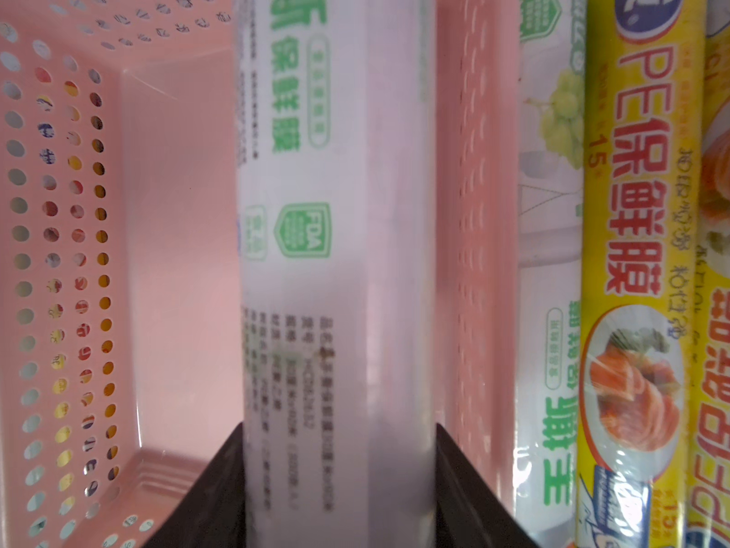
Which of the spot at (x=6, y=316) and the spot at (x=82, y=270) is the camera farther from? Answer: the spot at (x=82, y=270)
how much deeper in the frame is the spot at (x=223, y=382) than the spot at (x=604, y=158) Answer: 0.072m
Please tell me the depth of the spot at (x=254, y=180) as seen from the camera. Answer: 0.071m
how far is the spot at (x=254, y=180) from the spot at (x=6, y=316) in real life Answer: 0.205m
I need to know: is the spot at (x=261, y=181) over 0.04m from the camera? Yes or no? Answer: yes
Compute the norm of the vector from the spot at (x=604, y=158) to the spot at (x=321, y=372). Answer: 0.149m
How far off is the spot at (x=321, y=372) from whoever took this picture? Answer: 0.071m
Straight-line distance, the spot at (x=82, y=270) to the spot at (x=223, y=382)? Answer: 0.121m
